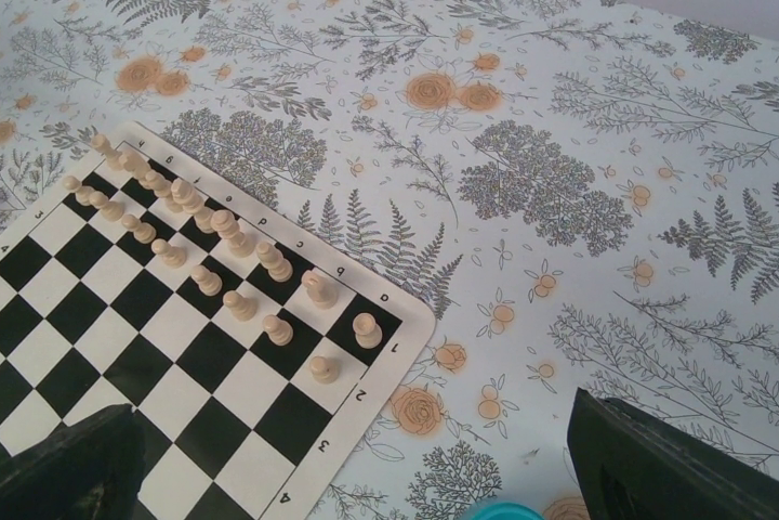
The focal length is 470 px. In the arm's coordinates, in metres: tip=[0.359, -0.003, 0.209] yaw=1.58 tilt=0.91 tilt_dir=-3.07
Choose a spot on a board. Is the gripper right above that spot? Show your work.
Board: pixel (71, 329)
Going straight down, the gripper lands at: (400, 471)
Gap right in the picture ≈ -0.238 m
Gap up in the picture ≈ 0.094 m
Picture right, in the arm's axes = (cos(yaw), sin(yaw)) = (cos(1.58), sin(1.58)) = (-0.009, 1.000)
Picture up, in the arm's axes = (-sin(yaw), cos(yaw)) = (-1.000, -0.009)
Move = gap right × picture right + gap up × picture up = -0.238 × (-0.009, 1.000) + 0.094 × (-1.000, -0.009) = (-0.092, -0.239) m
Target = tip + move = (0.359, -0.003) + (-0.092, -0.239) = (0.267, -0.242) m
Length of the move = √((-0.092)² + (-0.239)²) = 0.256 m
Lined up (within 0.02 m)? 0.256 ≥ 0.02, so no
